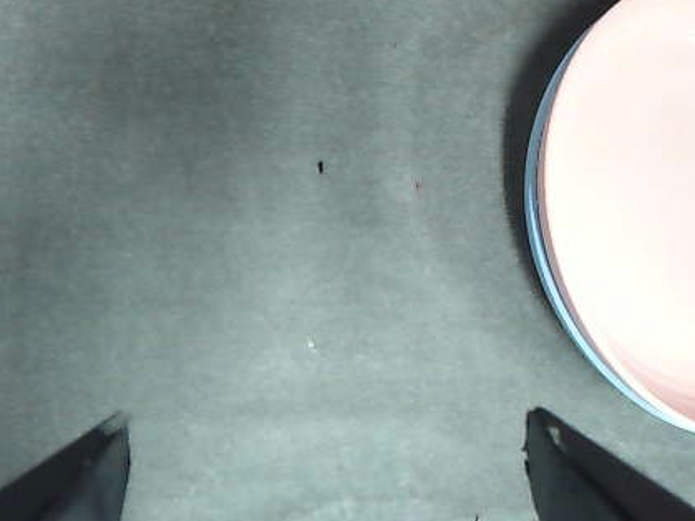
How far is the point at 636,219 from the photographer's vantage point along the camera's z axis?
1.112 ft

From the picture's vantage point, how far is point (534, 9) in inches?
13.56

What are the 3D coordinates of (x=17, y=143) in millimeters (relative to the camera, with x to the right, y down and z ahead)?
(-119, -42, 270)

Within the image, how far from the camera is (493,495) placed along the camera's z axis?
30.9 cm

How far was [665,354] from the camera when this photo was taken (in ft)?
1.094

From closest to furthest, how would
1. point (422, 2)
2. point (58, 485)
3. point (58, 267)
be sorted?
point (58, 485) → point (58, 267) → point (422, 2)

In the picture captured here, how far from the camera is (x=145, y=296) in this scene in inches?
10.91

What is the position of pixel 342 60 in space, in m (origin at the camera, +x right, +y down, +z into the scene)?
(-0.002, -0.083, 0.312)

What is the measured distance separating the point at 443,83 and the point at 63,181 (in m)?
0.161

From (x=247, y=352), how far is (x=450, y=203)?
10.6cm

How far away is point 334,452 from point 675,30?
24.2cm

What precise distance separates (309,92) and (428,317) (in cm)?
10.5

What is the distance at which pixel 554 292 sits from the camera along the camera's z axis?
0.304 meters

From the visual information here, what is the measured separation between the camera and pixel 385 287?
1.007 feet

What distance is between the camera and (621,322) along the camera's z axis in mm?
328

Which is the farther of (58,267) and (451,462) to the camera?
(451,462)

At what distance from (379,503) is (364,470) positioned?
0.046 feet

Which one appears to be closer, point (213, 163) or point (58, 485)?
point (58, 485)

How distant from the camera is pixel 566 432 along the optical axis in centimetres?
11.2

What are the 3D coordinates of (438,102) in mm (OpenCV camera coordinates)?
(39, -68, 324)

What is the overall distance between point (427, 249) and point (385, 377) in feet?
0.183

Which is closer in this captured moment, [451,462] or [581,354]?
[451,462]

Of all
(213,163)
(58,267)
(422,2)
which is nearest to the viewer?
(58,267)
